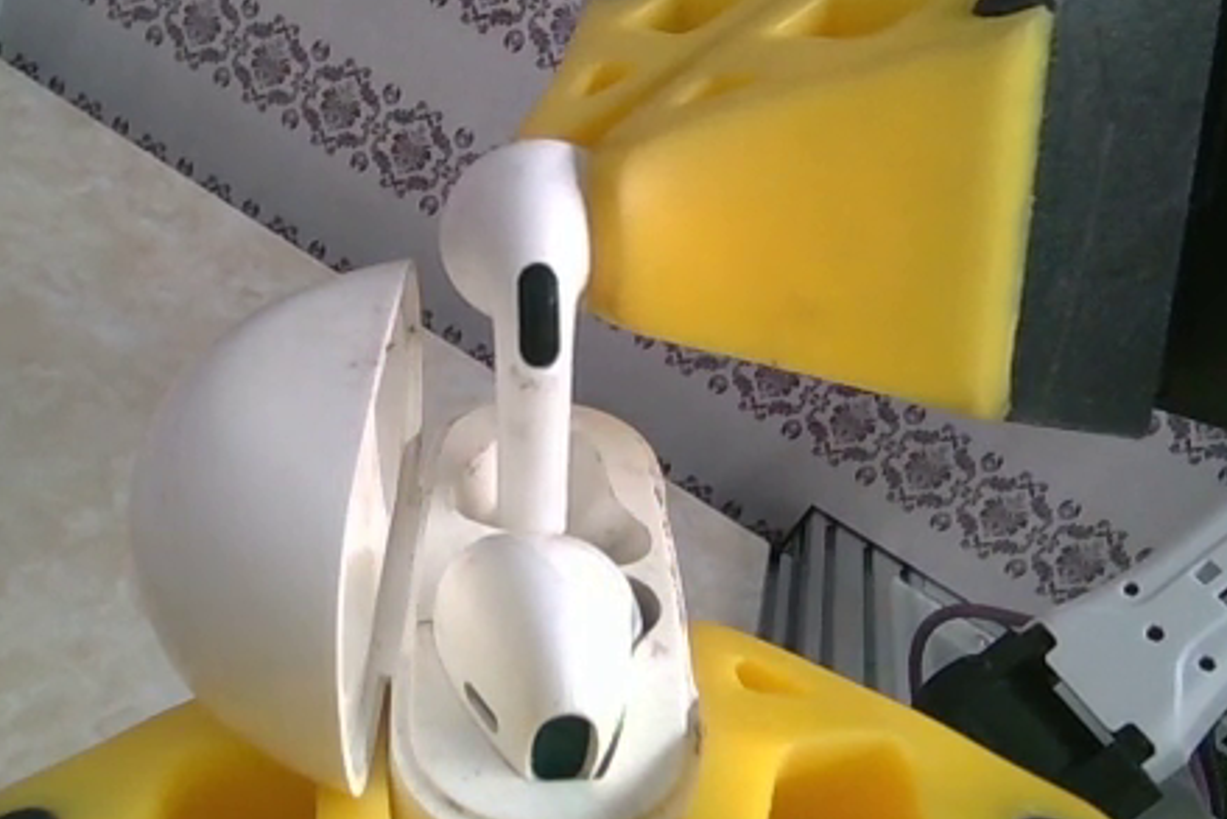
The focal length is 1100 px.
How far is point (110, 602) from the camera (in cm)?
43.2
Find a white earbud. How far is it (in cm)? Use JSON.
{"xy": [538, 619], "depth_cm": 6.7}
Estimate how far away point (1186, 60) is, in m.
0.099
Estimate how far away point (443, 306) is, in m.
0.803
